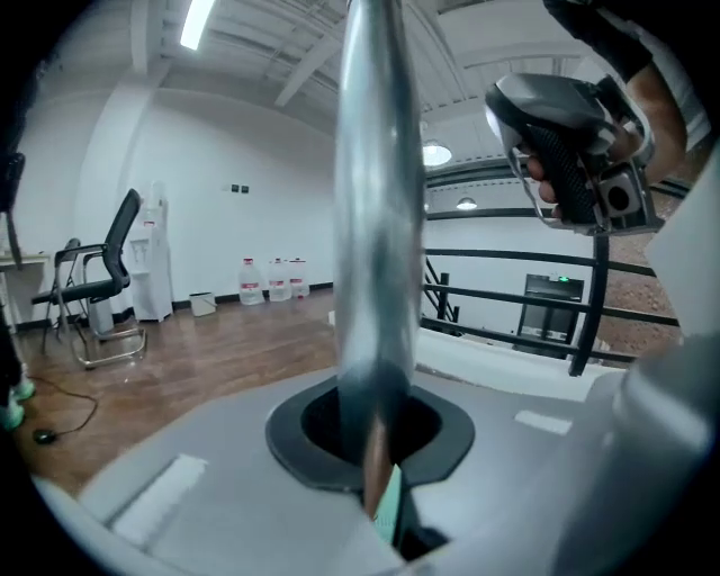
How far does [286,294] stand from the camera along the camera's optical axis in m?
1.926

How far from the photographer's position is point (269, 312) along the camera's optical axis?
1457mm

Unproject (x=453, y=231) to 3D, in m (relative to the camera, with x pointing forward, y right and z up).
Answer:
(4.782, 2.831, 1.686)

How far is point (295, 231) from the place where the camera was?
2.125m

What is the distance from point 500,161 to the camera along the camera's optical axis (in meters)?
0.469

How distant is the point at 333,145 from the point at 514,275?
4.653m

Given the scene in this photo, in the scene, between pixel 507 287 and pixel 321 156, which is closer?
pixel 321 156

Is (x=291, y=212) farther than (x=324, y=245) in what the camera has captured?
No

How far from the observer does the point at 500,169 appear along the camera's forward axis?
0.486 meters

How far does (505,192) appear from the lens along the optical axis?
12.446ft

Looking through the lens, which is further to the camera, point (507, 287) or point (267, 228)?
point (507, 287)

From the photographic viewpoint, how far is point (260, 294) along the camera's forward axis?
5.696 ft

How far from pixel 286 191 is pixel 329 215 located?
0.720m

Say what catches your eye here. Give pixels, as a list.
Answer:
- office chair (107, 282)

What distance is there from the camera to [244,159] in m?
1.466

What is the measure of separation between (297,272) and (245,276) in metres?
0.620

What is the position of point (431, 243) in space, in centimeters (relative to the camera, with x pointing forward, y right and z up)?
(523.5, 224.1, 136.6)

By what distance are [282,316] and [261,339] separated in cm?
41.8
